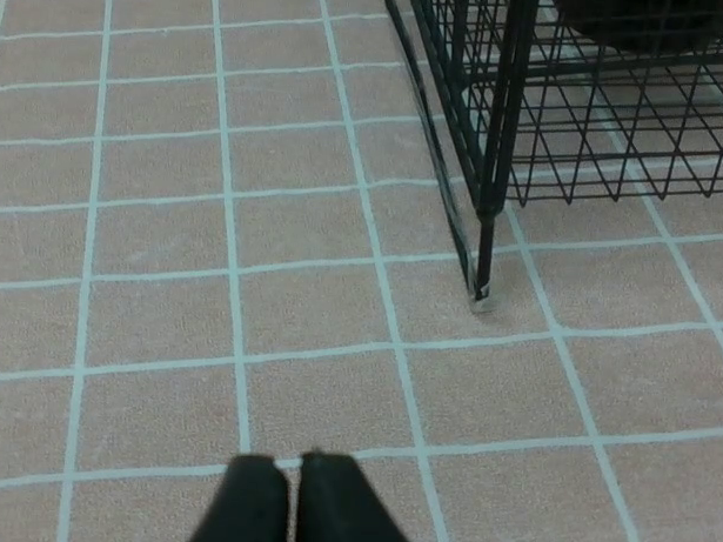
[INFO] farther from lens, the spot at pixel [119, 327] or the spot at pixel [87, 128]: spot at pixel [87, 128]
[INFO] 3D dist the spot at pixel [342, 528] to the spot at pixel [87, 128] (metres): 0.332
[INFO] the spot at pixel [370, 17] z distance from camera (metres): 0.472
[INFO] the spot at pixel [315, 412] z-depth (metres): 0.300
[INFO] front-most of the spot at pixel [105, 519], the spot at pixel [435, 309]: spot at pixel [105, 519]
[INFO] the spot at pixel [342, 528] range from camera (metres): 0.095
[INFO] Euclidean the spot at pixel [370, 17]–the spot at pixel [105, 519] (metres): 0.277
